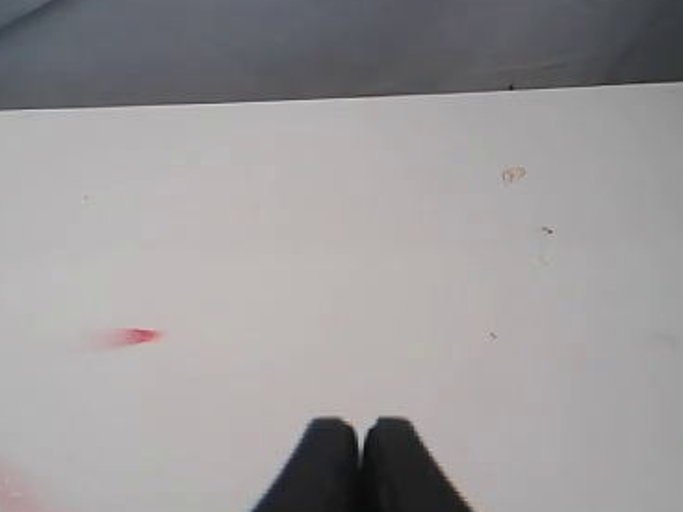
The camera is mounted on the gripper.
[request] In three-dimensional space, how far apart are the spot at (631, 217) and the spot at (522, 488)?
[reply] It comes to 0.220 m.
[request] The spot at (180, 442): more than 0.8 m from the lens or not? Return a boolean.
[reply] false
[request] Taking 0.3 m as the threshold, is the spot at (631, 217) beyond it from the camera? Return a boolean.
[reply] true
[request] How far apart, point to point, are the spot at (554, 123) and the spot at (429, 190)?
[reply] 0.124 m
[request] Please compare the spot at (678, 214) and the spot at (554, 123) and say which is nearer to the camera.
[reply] The spot at (678, 214) is closer to the camera.
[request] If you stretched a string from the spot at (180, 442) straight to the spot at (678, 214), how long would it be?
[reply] Close to 0.307 m.
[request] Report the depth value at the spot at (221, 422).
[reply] It's 0.398 m away.
